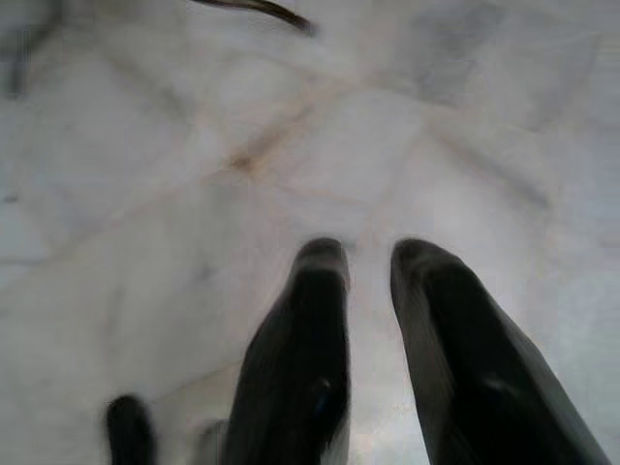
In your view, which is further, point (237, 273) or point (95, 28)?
point (95, 28)

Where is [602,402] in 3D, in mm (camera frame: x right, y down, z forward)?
(442, 263, 598)

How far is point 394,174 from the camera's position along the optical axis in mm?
729

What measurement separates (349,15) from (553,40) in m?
0.414

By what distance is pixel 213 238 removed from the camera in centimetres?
71.1

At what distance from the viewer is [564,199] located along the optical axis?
709mm

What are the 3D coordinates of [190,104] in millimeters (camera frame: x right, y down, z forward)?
(-244, -253, 789)

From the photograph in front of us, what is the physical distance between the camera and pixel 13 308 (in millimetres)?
738

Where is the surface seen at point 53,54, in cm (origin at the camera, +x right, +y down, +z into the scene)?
(-55.3, -37.6, 83.6)

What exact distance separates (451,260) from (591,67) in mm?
928

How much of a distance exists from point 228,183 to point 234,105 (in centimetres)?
16.6

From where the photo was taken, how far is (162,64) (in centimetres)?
81.2

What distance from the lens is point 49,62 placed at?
83.2 cm

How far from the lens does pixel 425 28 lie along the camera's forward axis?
31.45 inches

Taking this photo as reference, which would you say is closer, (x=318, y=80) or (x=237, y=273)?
(x=237, y=273)

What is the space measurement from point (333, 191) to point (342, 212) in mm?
44

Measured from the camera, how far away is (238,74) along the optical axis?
31.29 inches

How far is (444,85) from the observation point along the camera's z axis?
77.3 cm

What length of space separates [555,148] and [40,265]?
101.3 centimetres

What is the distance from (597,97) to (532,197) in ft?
0.834
